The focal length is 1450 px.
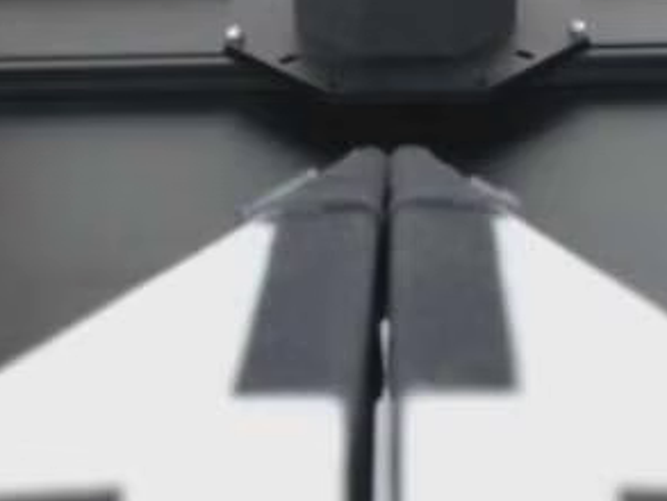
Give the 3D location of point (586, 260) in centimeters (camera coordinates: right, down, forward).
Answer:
(11.4, 0.5, 65.0)

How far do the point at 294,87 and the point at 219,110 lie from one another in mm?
46

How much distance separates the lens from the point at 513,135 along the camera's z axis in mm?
747

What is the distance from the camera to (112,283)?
0.652 m

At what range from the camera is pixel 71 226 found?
0.692 m

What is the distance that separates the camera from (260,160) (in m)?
0.736

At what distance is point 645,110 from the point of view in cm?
76.6

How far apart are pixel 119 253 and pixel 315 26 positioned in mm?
185

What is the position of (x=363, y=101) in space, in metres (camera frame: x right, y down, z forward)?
(0.015, -0.077, 0.749)

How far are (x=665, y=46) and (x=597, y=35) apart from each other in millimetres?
55

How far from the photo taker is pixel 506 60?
76.3cm

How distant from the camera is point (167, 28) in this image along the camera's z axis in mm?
869

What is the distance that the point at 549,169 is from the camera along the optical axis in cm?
71.7

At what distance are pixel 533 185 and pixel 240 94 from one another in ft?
0.602

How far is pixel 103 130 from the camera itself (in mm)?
769

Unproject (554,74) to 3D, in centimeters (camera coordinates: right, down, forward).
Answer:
(12.0, -9.6, 78.4)

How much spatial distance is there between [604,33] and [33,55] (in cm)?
32.7
